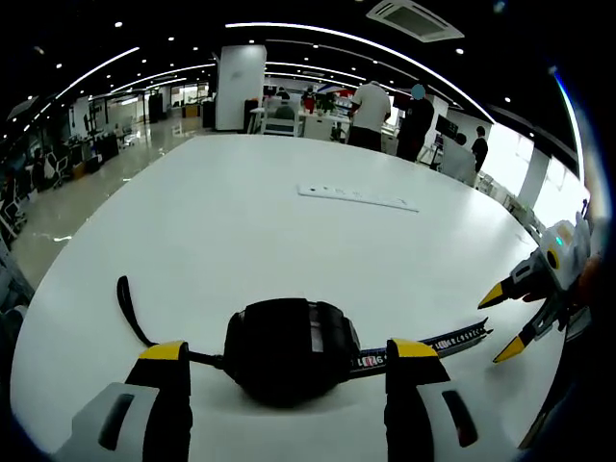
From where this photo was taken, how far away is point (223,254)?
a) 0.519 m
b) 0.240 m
b
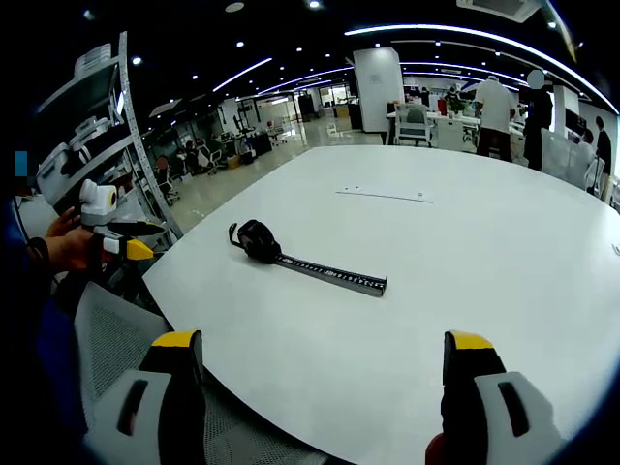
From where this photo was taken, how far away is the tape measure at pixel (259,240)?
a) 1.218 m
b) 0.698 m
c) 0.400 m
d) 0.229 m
c
